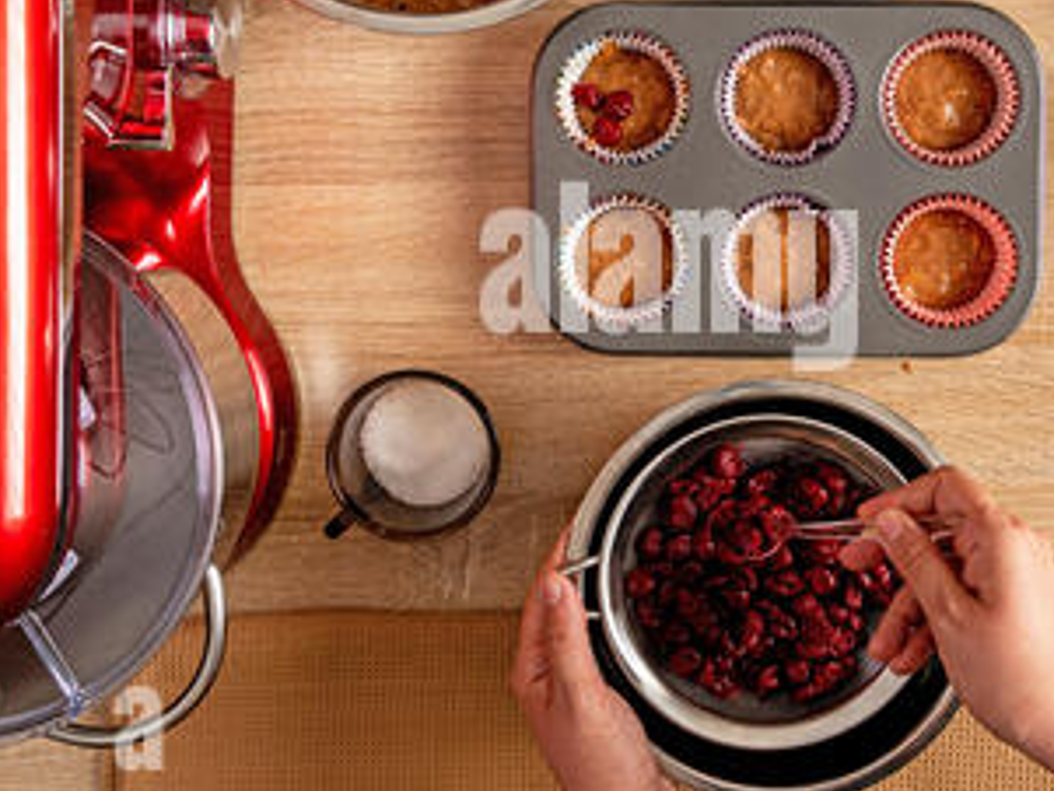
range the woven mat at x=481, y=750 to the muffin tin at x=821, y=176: 13.9 in
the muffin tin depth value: 28.6 in
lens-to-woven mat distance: 29.9 in
